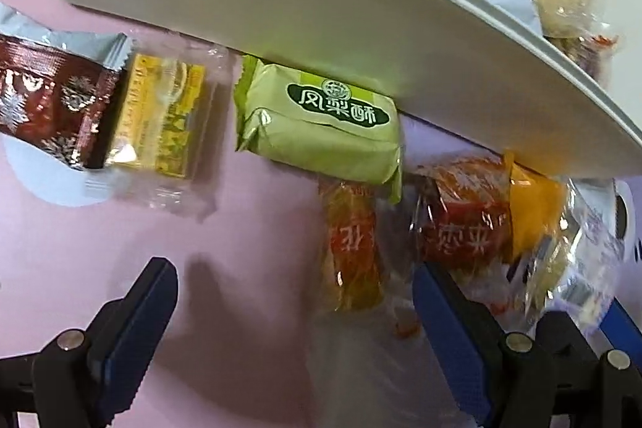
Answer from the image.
Input: How long is the green packet at [308, 122] at its longest point?
Output: Probably 6.1 centimeters.
Input: In this picture, how far from the camera is the red snack packet at [47, 96]?
Output: It's roughly 11.3 centimeters from the lens.
Input: What's the distance from my viewpoint to the green packet at [308, 122]?
Output: Approximately 12.2 centimeters.
